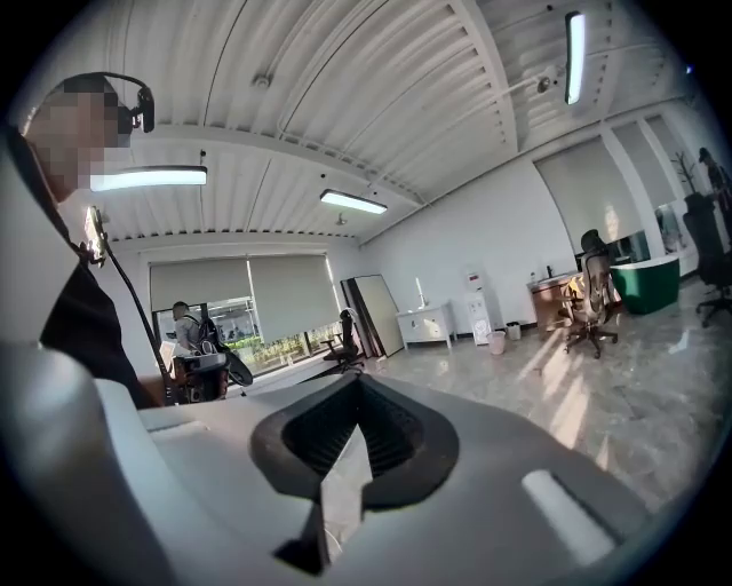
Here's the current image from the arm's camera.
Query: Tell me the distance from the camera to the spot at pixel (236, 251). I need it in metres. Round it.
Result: about 2.8 m
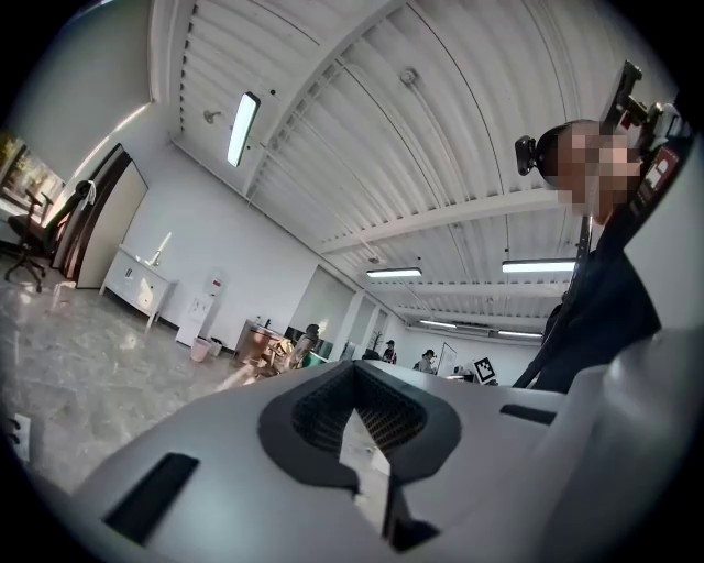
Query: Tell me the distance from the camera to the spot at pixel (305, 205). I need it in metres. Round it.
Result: about 2.9 m
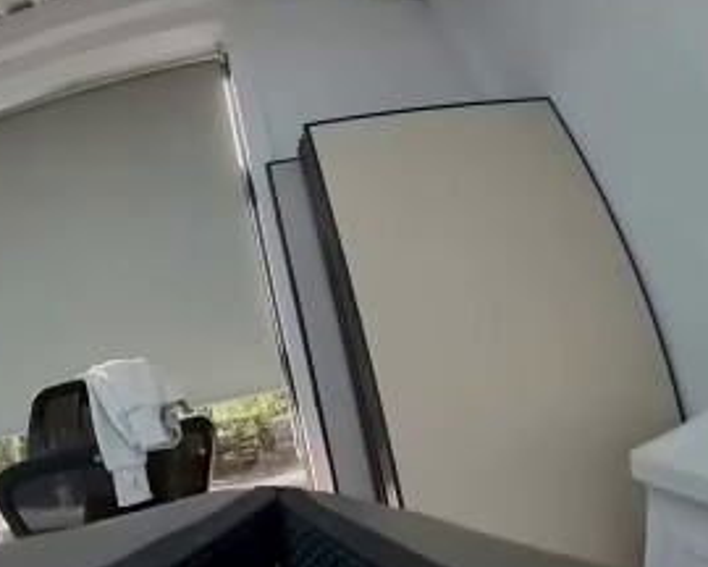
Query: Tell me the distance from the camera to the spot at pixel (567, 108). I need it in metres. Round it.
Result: about 1.3 m
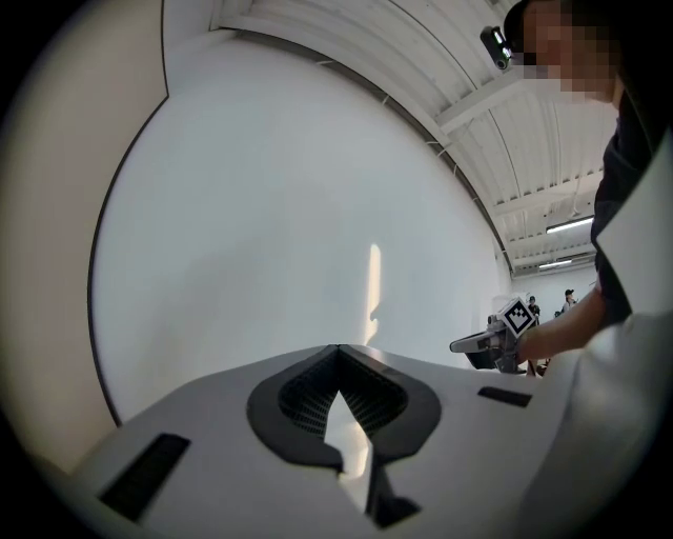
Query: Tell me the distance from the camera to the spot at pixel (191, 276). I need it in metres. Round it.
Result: about 0.3 m
